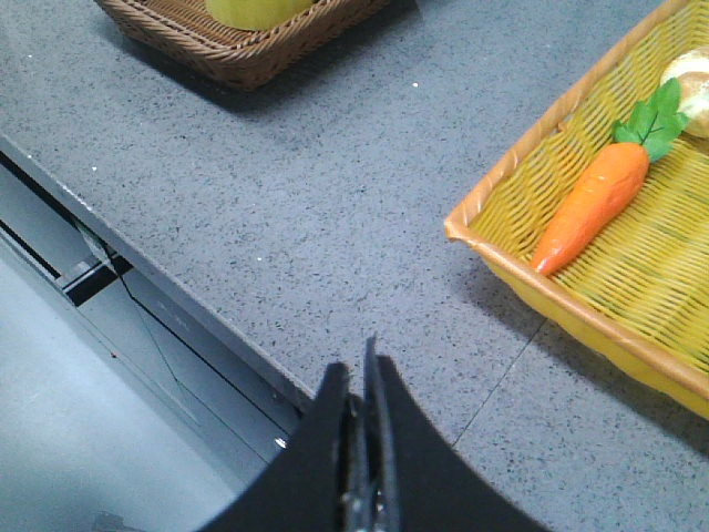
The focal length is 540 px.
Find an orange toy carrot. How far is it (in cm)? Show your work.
Pixel: (606, 187)
Opposite edges: (591, 164), (634, 196)
Span in the image = sqrt((634 - 591)^2 + (196 - 164)^2) = 54 px
True span: about 3.6 cm
Distance from the camera = focal length * true span / span in the image = 540 * 3.6 / 54 = 36.0 cm
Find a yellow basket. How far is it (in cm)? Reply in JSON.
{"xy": [632, 298], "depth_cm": 36.1}
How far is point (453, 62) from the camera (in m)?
0.534
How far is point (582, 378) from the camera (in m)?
0.333
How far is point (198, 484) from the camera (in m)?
1.065
